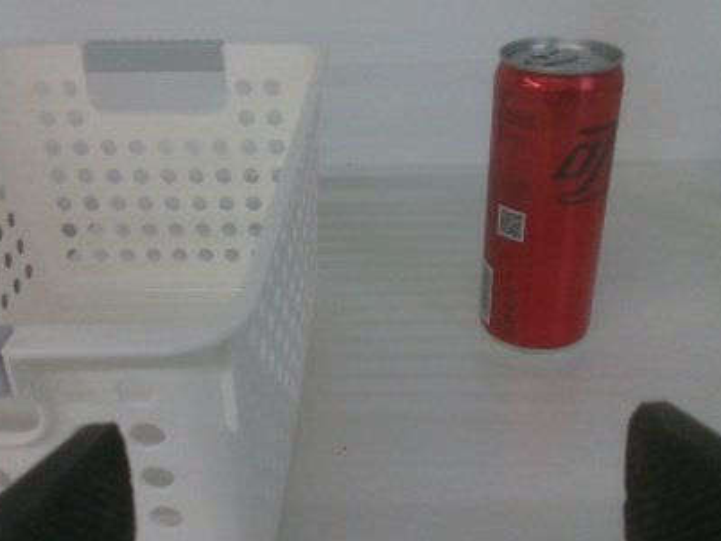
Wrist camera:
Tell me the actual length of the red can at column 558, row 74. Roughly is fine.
152 mm
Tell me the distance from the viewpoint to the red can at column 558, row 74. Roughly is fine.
330 mm
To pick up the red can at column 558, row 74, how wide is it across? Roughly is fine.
52 mm
